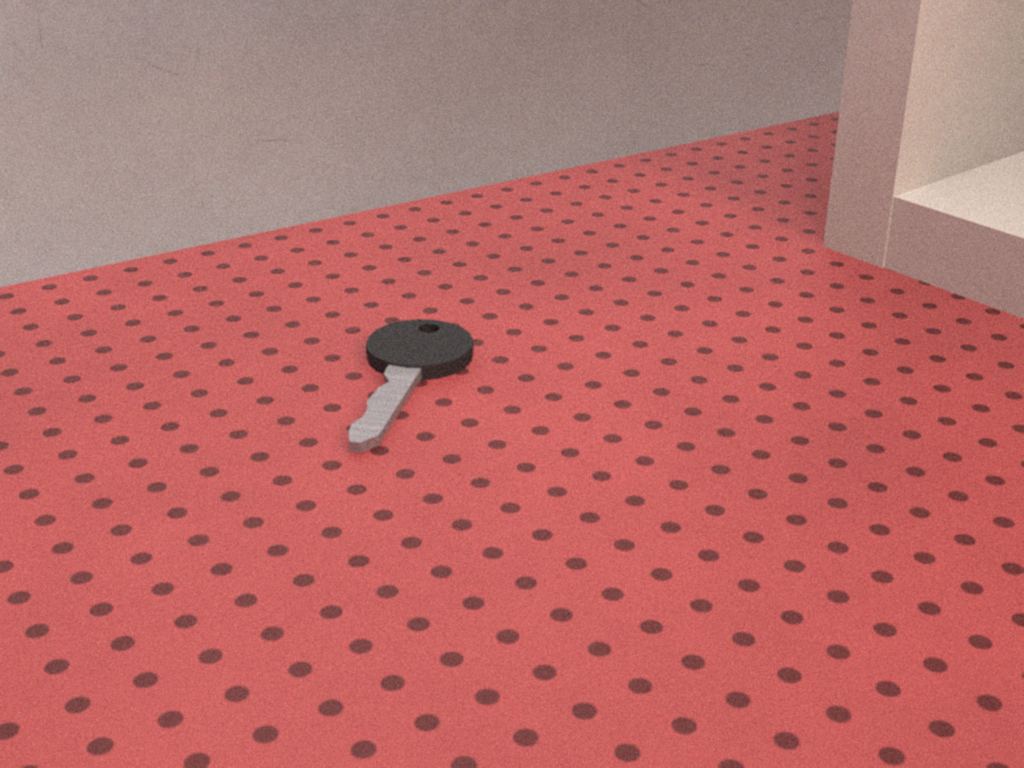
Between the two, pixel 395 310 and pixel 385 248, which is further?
pixel 385 248

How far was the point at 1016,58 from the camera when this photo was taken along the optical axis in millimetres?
291

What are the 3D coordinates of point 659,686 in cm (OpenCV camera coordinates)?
(1.8, 3.7, 16.8)

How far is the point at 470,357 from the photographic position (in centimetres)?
24.5

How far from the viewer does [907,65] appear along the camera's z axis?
0.268 metres

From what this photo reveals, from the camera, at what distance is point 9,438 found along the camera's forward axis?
0.221 meters

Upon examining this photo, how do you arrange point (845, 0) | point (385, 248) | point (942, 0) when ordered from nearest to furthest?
1. point (942, 0)
2. point (385, 248)
3. point (845, 0)

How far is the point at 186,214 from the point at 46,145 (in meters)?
0.059

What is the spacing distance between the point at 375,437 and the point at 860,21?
0.442 feet

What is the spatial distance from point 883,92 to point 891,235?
0.097 ft

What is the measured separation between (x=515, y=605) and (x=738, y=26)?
0.497m

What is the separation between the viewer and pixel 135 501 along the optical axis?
204mm

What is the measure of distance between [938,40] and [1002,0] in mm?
22

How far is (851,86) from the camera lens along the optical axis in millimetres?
279

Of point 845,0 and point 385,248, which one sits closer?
point 385,248

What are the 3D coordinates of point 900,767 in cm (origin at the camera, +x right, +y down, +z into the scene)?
(4.5, 4.4, 15.6)

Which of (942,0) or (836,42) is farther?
(836,42)

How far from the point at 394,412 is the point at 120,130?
0.303 m

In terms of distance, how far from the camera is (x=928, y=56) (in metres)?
0.269

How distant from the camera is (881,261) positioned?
11.28 inches

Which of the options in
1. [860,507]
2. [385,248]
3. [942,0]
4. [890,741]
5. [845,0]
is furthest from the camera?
[845,0]

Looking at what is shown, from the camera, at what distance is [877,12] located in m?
0.269

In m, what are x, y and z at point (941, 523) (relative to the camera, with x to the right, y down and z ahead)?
(0.063, 0.021, 0.201)
